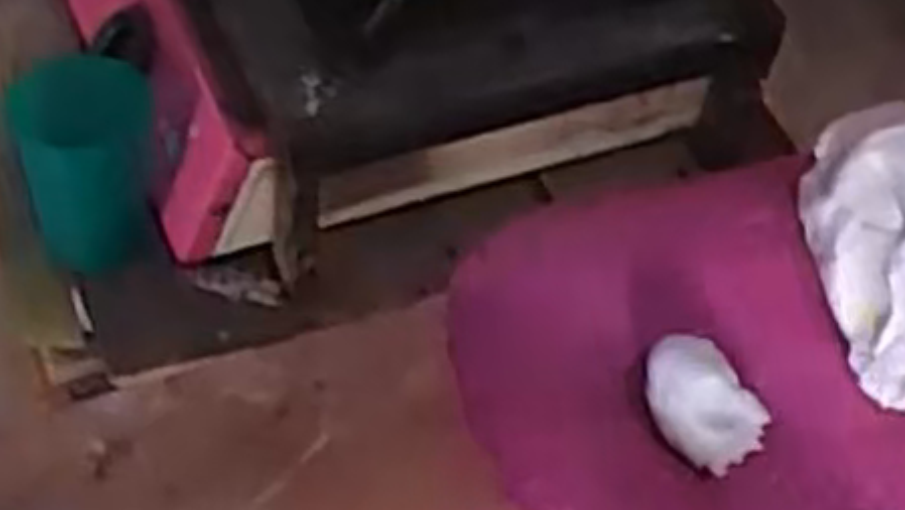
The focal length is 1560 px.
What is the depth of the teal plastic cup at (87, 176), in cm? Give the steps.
Opposite edges: (77, 51), (77, 273)
Actual span ≈ 12.8 cm
Span in the image = 273 − 51 = 222 px
Distance from the camera = focal length × actual span / span in the image = 1560 × 12.8 / 222 = 89.9 cm
